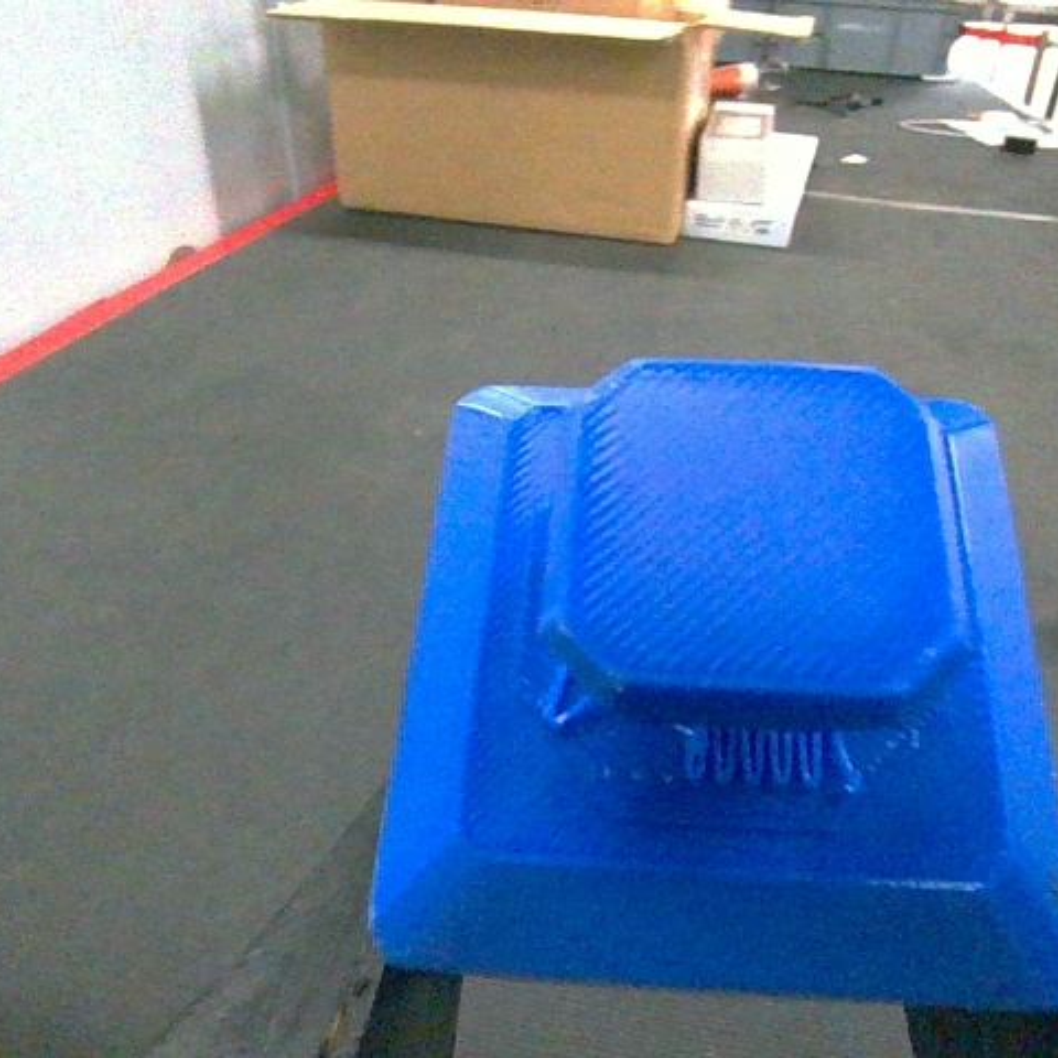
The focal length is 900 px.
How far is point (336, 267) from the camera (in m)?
1.036
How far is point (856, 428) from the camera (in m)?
0.071
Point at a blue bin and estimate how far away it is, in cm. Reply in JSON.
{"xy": [644, 799], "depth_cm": 6.4}
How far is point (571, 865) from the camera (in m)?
0.062
